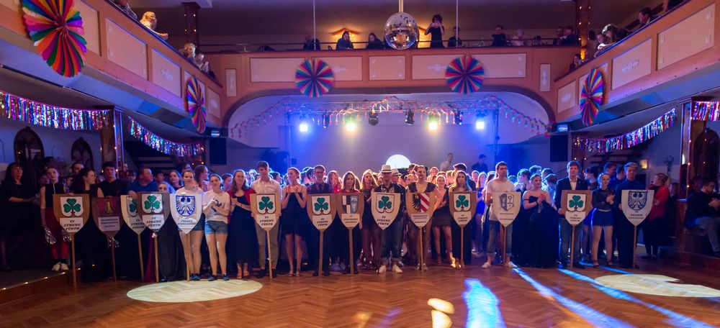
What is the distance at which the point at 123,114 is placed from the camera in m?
6.39

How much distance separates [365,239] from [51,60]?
13.6 ft

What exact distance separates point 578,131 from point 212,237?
28.0 ft

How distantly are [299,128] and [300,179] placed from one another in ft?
22.4

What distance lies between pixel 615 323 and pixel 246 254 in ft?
13.5

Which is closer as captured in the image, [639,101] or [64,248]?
[64,248]

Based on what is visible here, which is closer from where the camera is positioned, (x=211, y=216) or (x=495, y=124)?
(x=211, y=216)

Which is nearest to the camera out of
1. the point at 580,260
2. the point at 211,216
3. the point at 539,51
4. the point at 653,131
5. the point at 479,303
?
the point at 479,303

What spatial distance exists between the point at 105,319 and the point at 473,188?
4.81m

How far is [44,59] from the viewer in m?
3.73

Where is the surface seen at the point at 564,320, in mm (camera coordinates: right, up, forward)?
(1857, -1420, 3289)

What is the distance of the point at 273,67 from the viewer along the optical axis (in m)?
8.84

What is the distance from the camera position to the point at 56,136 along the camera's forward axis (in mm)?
7758

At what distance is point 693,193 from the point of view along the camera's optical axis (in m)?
5.27

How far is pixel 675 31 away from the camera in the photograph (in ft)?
16.8

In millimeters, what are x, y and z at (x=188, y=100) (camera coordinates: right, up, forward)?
(-3386, 1256, 7152)

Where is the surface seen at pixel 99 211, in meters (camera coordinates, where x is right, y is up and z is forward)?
(-3.30, -0.61, 4.61)

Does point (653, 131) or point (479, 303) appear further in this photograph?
point (653, 131)

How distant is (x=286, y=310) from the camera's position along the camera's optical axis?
3.61 m

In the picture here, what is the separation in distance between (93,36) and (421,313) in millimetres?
5072

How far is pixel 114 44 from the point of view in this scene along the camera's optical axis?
4.96 metres

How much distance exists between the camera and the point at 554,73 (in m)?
8.60

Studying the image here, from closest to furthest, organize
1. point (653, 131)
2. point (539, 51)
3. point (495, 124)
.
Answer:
point (653, 131)
point (539, 51)
point (495, 124)
